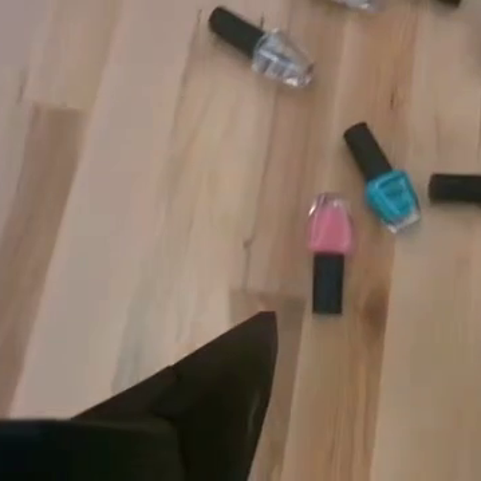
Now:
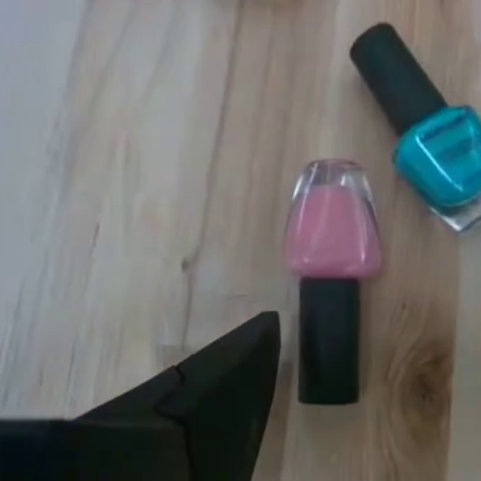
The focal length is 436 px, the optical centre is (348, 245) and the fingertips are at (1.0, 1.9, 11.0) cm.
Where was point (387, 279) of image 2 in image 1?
[357, 255]
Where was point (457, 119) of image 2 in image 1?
[396, 177]
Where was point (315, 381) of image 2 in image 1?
[320, 302]
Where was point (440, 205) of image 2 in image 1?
[385, 219]
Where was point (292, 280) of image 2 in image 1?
[309, 254]
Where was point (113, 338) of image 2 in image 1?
[203, 284]
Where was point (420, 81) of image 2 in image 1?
[379, 155]
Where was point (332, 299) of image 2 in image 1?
[330, 265]
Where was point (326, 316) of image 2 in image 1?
[326, 273]
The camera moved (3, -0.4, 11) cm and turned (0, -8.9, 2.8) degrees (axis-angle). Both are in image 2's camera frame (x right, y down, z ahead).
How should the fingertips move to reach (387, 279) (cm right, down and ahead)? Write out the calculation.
Same point in image 1: (357, 255)
Lens distortion: small
With the camera's turn undone = (357, 255) rotated by (0, 8.9, -2.8) degrees = (426, 253)
Parallax in x = 426 - 387 = 39 px
Pixels from centre = 426 - 348 = 78 px
Depth = (focal length * move right - pixels from centre * move ahead) / parallax = (436 * 3 - 78 * 11) / 39 = (1308 - 858) / 39 = 450 / 39 = 11.5 cm
Right of the camera = (x - centre x) * depth / focal length = (387 - 348) * 11.5 / 436 = 1.0 cm
Down from the camera = (y - centre y) * depth / focal length = (279 - 245) * 11.5 / 436 = 0.9 cm
From the fingertips = (right, down, depth) - fingertips = (1.0, 0.9, 11.5) - (1.0, 1.9, 11.0) = (0.0, -1.0, 0.5) cm
If I closed now, would that point be between the fingertips? maybe
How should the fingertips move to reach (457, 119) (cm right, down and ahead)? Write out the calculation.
Same point in image 1: (396, 177)
Lens distortion: small
With the camera's turn undone = (396, 177) rotated by (0, 8.9, -2.8) degrees = (463, 171)
Parallax in y = 171 - 119 = 52 px
Pixels from centre = 171 - 245 = -74 px
Depth = (focal length * move down - pixels from centre * move ahead) / parallax = (436 * (-0.4) - (-74) * 11) / 52 = (-174.4 - (-814)) / 52 = 639.6 / 52 = 12.3 cm
Right of the camera = (x - centre x) * depth / focal length = (457 - 348) * 12.3 / 436 = 3.1 cm
Down from the camera = (y - centre y) * depth / focal length = (119 - 245) * 12.3 / 436 = -3.6 cm
From the fingertips = (right, down, depth) - fingertips = (3.1, -3.6, 12.3) - (1.0, 1.9, 11.0) = (2.1, -5.5, 1.3) cm
If I closed now, would that point be between the fingertips? no
